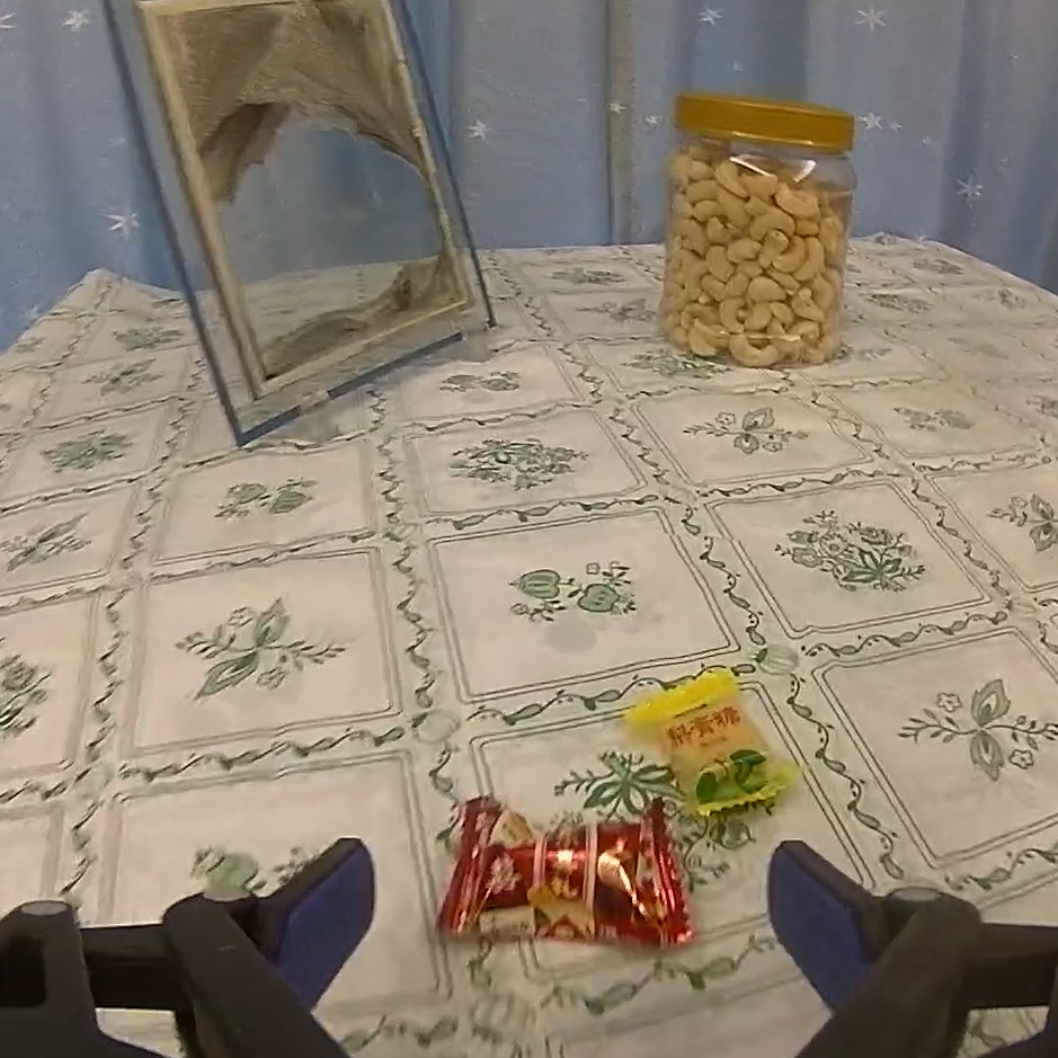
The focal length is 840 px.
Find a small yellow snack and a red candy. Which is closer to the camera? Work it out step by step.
Small yellow snack: at (722, 768), depth ≈ 19.8 cm
Red candy: at (572, 880), depth ≈ 17.3 cm
Depths: 17.3 < 19.8
Closer to the camera: red candy
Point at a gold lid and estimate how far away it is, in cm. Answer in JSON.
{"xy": [785, 122], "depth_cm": 33.2}
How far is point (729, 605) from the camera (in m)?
0.26
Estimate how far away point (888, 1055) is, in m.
0.07
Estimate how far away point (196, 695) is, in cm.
22.8
